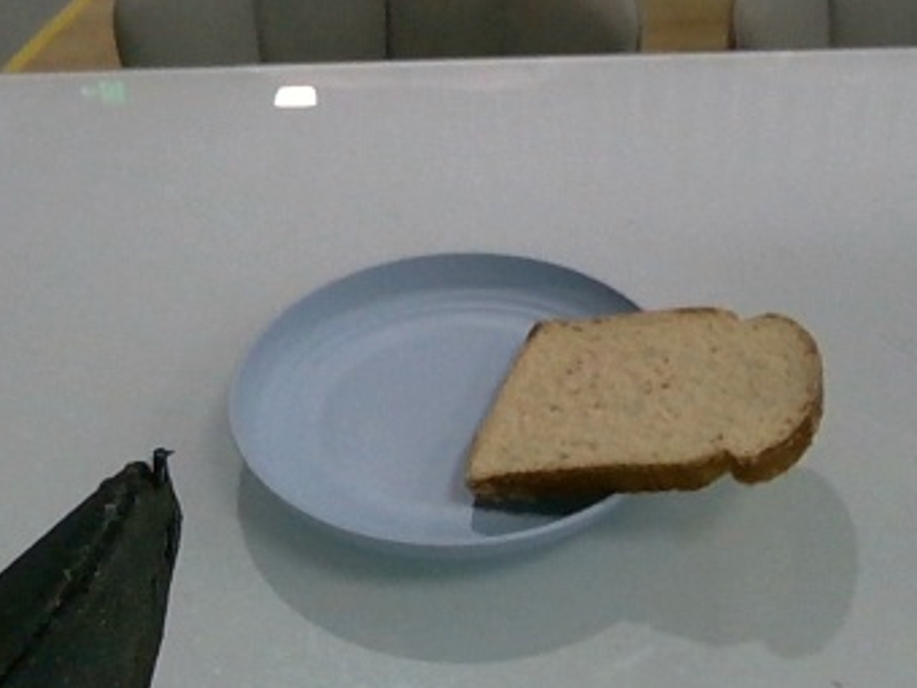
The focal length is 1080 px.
Please say whether the plate at pixel [362, 392] lies to the right of the robot's hand.
Answer:
no
What is the separation between the fingertips and the bread at pixel [656, 397]? No need to be exact. Tell me briefly.
Answer:
Looks like 341 mm.
What is the forward (approach-axis) distance from the jaw tips to the plate at pixel [362, 392]? No need to be exact. Tell me briefly.
Answer:
314 mm along the approach axis.
